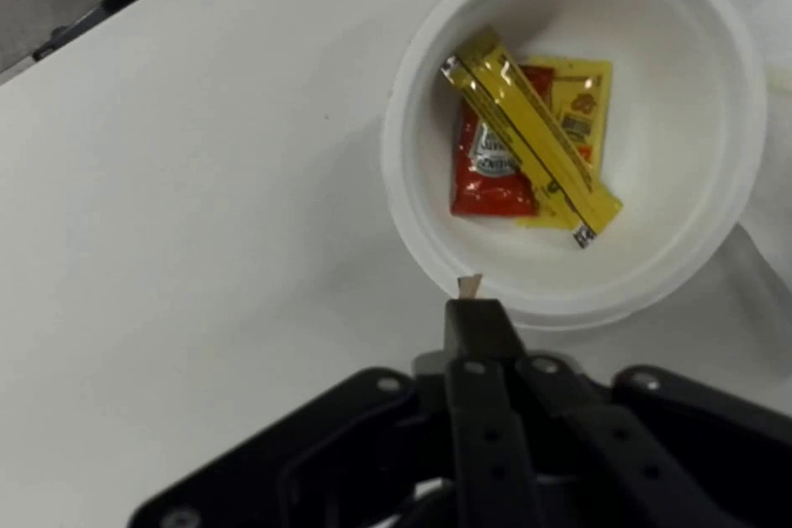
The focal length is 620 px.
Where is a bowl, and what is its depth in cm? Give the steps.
Position in the image: (636, 12)
Opposite edges: (382, 142), (762, 142)
Span in pixels = 762 − 382 = 380 px
Physical span ≈ 15.1 cm
Distance from the camera = focal length × physical span ÷ span in pixels = 620 × 15.1 ÷ 380 = 24.6 cm
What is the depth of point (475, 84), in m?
0.258
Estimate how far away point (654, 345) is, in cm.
33.0
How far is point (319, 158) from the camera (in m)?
0.289
